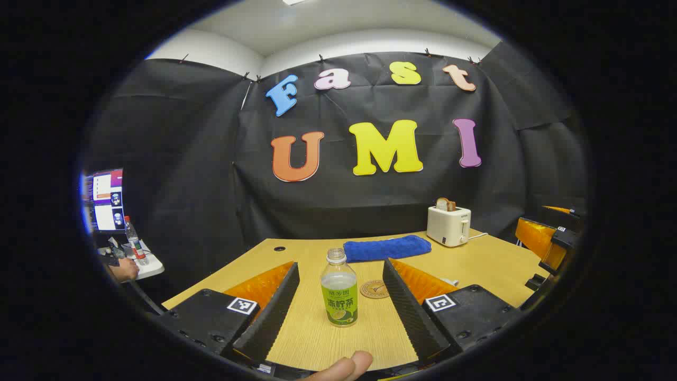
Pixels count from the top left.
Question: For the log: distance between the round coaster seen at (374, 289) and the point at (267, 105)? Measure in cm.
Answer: 114.4

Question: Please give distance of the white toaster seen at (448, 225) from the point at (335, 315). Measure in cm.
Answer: 52.4

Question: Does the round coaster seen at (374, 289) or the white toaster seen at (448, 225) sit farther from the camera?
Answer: white toaster

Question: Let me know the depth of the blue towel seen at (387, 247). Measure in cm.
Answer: 55.8

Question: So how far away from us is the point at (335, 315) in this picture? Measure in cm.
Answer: 20.6

